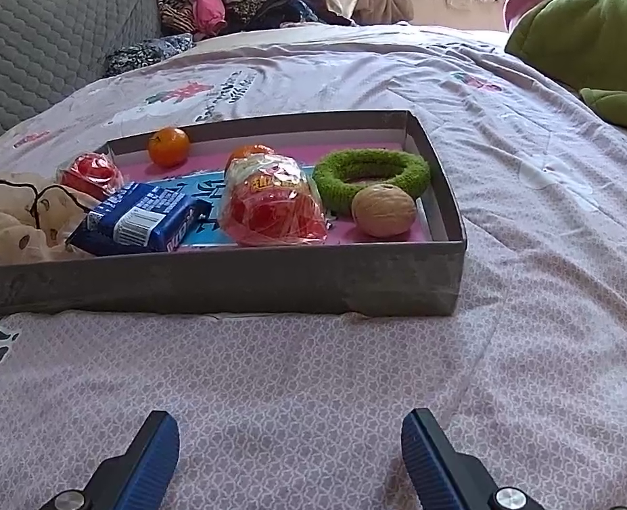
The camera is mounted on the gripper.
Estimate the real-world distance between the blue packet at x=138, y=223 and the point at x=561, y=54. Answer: 727mm.
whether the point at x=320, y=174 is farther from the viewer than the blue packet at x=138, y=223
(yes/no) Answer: Yes.
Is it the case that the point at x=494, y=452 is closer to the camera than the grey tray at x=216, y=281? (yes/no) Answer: Yes.
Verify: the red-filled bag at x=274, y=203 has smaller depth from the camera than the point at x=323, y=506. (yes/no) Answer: No.
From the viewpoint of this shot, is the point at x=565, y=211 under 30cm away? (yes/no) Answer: Yes.
